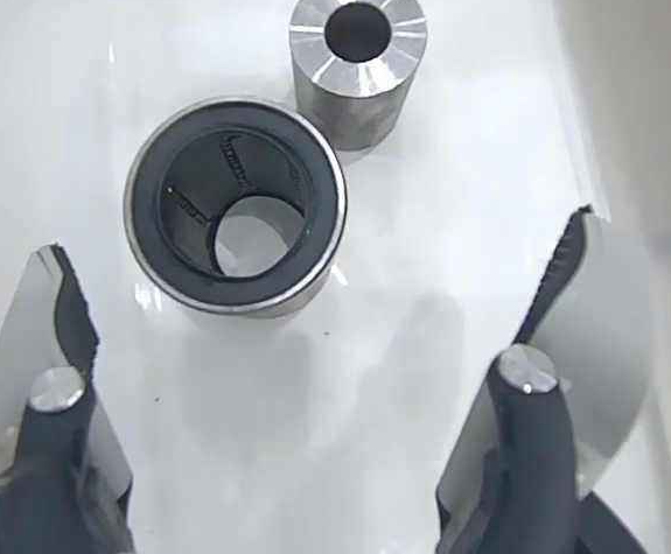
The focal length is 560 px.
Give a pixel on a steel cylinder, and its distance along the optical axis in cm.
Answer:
(357, 74), 14.6 cm

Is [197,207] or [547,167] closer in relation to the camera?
[197,207]

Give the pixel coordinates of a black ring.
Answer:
[193, 180]

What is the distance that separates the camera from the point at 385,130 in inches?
7.25

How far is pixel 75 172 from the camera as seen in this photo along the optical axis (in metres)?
0.191

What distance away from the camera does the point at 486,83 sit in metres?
0.198

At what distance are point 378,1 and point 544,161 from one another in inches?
3.39

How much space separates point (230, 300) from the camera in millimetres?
124

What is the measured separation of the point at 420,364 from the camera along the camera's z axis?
191 mm

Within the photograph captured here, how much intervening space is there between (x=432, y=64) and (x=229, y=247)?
9.9 cm

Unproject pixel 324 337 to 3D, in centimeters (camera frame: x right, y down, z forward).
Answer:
(-0.5, 2.0, 19.1)

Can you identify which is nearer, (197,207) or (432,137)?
(197,207)

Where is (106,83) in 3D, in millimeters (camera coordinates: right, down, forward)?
(-85, -71, 195)

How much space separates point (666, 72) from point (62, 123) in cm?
19.8

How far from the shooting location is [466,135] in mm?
197

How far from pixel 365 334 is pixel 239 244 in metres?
0.053

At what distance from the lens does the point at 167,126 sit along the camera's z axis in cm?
12.9

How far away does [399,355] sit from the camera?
0.627ft
